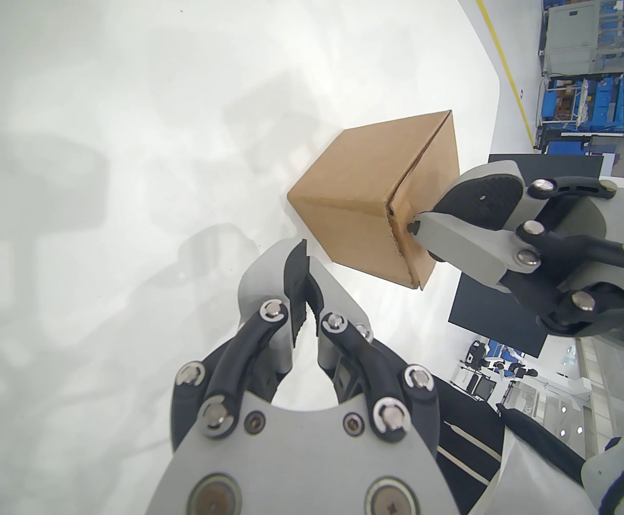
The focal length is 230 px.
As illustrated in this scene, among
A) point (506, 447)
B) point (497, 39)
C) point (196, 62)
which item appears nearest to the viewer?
point (196, 62)

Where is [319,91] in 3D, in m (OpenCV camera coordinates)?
(0.011, -0.125, 0.168)

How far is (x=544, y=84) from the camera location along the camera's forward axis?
4186mm

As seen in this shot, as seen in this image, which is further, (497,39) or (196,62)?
(497,39)

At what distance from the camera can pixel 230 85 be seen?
0.421 ft

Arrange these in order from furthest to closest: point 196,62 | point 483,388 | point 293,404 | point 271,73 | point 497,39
point 483,388
point 497,39
point 293,404
point 271,73
point 196,62

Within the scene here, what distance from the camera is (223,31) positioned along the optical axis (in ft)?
0.390

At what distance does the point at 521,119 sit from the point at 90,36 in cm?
538.6

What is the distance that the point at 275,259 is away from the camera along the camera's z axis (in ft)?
0.301

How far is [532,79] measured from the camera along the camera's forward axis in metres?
3.462

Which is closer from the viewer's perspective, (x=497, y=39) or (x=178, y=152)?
(x=178, y=152)

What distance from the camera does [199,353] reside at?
15.5 cm

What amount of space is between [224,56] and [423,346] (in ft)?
1.796

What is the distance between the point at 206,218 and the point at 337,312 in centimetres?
9.7

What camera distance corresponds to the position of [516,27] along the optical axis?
2434 millimetres

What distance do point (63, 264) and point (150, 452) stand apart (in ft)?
0.442

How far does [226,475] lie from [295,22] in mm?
224

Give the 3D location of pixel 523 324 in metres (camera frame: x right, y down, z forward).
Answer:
(0.845, 0.246, 0.847)

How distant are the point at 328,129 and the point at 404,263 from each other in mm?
120

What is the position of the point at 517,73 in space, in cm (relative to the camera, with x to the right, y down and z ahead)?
(291.0, -254.8, 282.5)

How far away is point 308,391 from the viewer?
0.813ft

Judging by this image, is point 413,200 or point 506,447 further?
point 506,447

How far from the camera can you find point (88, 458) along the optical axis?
0.120 metres
